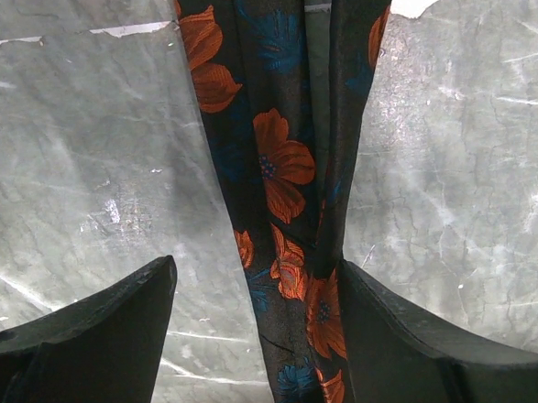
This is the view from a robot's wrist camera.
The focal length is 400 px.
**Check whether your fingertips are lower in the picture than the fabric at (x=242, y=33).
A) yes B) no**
A) yes

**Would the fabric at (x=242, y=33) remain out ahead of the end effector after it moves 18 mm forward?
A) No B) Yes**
B) Yes

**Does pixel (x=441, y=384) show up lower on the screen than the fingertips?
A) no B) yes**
B) yes

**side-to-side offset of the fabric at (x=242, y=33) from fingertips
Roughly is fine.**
Left by 4 mm.

